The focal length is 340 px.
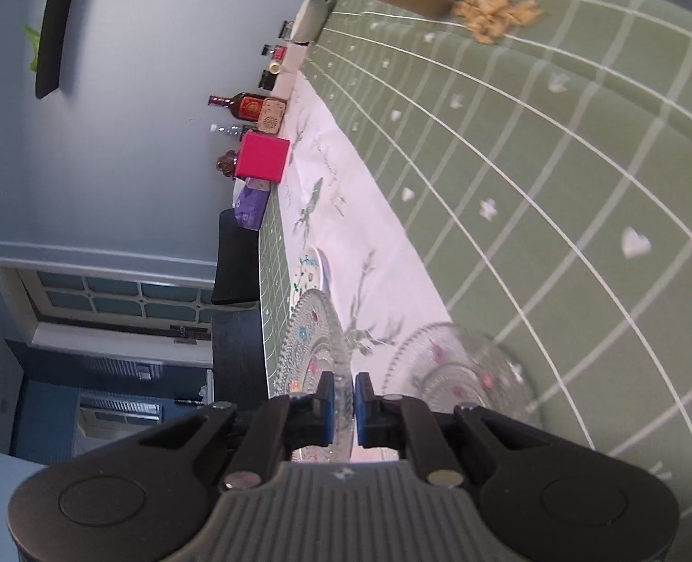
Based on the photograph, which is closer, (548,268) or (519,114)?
(548,268)

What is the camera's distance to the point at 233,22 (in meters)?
0.82

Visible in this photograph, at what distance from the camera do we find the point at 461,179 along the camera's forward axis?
9.57 inches

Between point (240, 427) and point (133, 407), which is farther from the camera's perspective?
point (133, 407)

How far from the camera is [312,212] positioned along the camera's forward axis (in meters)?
0.57

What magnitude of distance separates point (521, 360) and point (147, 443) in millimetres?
185

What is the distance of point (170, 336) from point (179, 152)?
1.41m

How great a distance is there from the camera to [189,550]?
1.36 inches

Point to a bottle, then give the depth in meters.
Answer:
[240,103], 0.986 meters

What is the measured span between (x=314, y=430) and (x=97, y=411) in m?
3.25

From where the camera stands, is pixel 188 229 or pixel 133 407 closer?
pixel 188 229

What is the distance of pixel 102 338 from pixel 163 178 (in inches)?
53.86

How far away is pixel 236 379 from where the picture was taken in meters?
0.77

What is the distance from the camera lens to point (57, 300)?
1.64 metres

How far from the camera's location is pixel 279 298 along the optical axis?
2.326ft

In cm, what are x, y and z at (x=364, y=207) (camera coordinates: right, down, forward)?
(2.1, -8.5, 39.1)

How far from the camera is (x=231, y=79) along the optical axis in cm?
95.9

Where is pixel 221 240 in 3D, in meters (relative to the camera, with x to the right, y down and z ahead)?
(-0.419, -0.139, 1.114)

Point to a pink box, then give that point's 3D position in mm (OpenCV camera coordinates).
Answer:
[263,161], at (-211, -309, 836)
